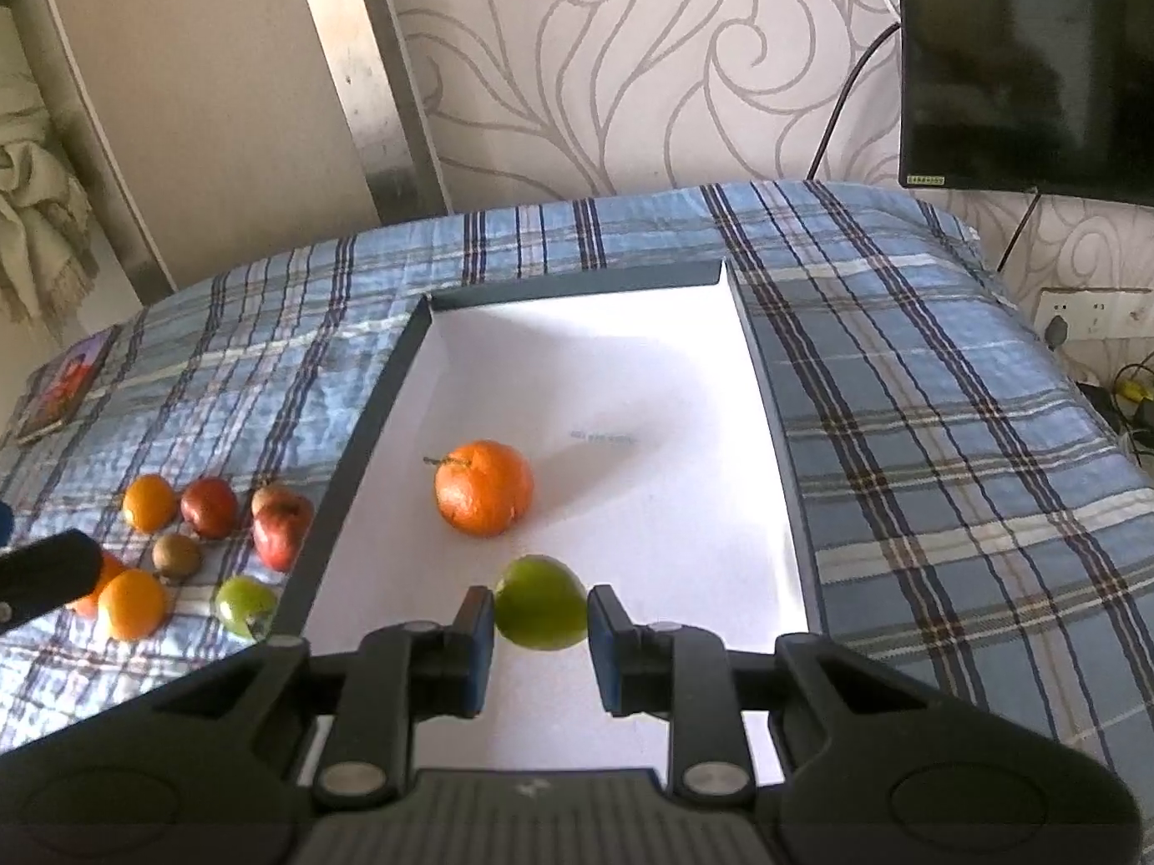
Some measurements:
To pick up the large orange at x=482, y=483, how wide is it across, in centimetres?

Close to 3.9 cm.

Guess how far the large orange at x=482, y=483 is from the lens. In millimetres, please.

Close to 238 mm.

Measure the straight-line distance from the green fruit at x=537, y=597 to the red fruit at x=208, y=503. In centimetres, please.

roughly 21.5 cm

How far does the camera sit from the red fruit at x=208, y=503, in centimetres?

28.2 cm, roughly.

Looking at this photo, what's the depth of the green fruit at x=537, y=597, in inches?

5.7 in or so.

